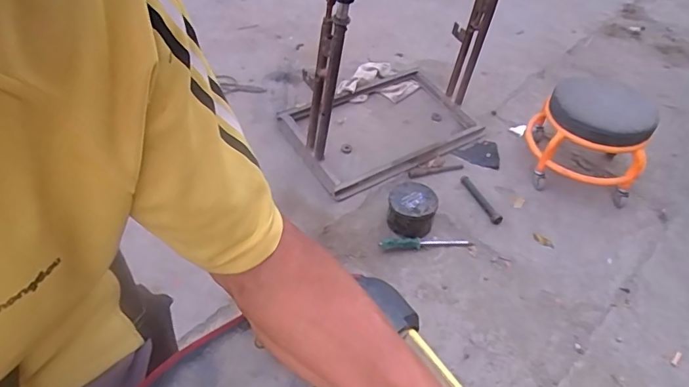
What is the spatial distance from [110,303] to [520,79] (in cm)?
152.9

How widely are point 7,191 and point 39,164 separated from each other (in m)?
0.020

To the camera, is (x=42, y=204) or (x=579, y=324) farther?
(x=579, y=324)

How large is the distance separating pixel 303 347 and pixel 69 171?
8.28 inches

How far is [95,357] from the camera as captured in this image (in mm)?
433

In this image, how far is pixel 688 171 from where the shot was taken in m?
1.425

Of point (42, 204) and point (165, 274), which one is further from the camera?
point (165, 274)

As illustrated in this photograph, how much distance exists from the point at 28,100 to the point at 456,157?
1.284 m

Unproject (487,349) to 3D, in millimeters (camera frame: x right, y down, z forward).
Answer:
(311, 340, 1058)

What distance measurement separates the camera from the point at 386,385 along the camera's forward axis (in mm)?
350

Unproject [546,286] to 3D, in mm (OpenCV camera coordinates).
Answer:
(481, 222, 1152)

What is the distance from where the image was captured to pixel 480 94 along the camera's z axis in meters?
1.671

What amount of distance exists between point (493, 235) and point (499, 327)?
0.864 feet

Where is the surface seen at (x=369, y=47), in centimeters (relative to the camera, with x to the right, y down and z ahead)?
(9.0, -51.9, 172.2)

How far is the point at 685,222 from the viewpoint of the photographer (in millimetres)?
1284

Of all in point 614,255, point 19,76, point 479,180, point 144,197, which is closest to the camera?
point 19,76

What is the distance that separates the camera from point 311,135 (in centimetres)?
131.4

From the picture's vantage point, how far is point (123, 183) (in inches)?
11.42

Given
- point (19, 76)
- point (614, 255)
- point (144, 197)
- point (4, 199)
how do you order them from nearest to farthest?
point (19, 76), point (4, 199), point (144, 197), point (614, 255)

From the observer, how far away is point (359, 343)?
36.5 cm

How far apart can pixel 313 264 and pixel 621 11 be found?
2.176 metres

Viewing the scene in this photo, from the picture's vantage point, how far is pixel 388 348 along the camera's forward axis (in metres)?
0.364

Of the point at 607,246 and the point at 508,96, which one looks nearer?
the point at 607,246
